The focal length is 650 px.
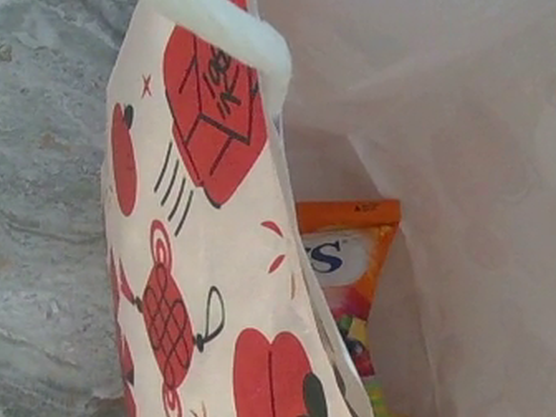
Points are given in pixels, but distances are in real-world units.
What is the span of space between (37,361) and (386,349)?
16.4 centimetres

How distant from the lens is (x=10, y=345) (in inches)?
11.85

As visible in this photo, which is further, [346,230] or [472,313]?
[346,230]

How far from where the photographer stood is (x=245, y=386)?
121 millimetres

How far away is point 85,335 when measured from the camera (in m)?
0.311

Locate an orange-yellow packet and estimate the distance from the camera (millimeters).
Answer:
[351, 263], 298 millimeters

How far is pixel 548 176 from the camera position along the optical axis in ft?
0.720

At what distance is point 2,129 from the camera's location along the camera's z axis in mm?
325

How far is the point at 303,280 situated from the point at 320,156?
0.775ft

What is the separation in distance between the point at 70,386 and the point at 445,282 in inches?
7.06

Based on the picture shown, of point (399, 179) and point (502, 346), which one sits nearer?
point (502, 346)

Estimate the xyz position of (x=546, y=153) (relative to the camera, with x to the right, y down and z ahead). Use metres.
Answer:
(0.092, -0.019, 0.217)

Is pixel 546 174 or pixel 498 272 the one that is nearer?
pixel 546 174

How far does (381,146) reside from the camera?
305 mm

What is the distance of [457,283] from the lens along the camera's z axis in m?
0.289

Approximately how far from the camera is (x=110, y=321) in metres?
0.316

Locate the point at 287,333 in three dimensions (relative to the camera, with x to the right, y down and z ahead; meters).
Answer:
(0.002, 0.020, 0.101)

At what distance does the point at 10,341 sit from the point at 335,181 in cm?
16.7
